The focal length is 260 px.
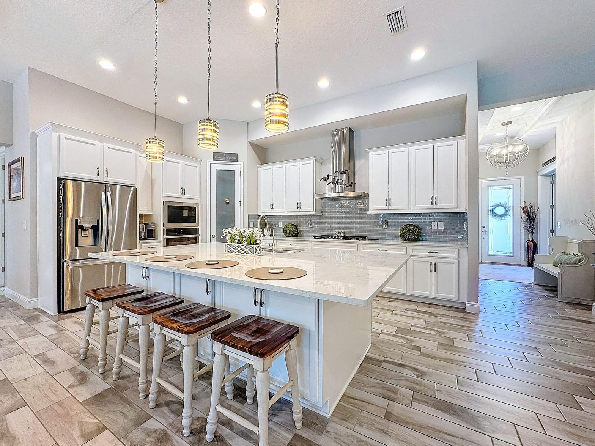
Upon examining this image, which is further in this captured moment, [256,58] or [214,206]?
[214,206]

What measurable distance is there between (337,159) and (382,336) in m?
2.98

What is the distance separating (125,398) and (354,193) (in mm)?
3690

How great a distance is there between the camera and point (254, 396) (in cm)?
172

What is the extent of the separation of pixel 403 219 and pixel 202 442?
12.9ft

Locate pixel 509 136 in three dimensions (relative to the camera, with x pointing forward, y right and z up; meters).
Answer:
(6.44, 5.18, 2.13)

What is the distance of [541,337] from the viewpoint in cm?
263

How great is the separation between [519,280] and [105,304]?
664 cm

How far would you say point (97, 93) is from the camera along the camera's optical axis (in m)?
4.02

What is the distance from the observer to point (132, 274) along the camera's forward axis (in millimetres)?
2672

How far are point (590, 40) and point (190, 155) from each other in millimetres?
5921

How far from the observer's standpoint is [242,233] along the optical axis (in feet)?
8.06

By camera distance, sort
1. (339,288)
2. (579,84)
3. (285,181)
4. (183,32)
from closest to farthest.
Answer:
(339,288) → (183,32) → (579,84) → (285,181)

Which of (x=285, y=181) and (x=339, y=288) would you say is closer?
(x=339, y=288)

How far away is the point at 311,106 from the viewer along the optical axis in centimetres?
444

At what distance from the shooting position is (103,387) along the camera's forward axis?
183 cm

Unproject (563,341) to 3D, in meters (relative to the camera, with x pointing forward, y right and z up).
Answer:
(2.53, 2.55, -1.14)

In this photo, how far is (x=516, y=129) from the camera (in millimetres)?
5963

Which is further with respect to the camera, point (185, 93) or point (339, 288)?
point (185, 93)

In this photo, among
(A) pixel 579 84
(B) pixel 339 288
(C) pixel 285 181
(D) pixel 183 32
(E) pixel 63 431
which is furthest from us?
(C) pixel 285 181

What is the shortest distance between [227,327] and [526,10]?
12.2 feet

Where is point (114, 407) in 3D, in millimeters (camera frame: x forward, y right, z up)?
(1633, -1143, -1154)

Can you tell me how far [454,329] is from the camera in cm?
286
